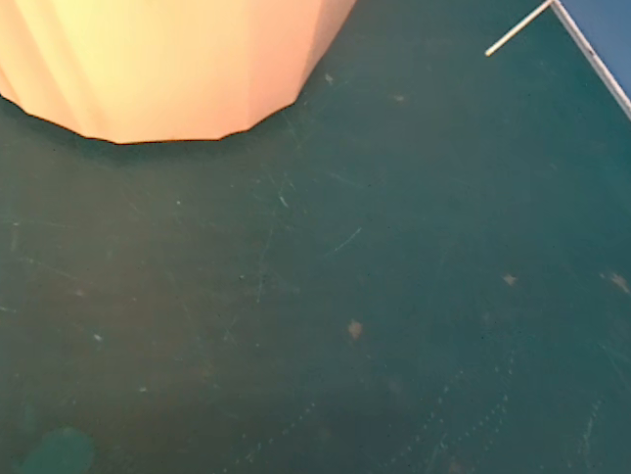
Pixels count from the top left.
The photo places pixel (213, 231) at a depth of 21.5 centimeters.
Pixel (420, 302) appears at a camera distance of 22.0 centimeters.
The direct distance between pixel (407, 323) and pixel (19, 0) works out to 14.7 centimeters.
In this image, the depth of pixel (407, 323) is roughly 21.3 centimeters.
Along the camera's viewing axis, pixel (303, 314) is 20.5 centimeters out.
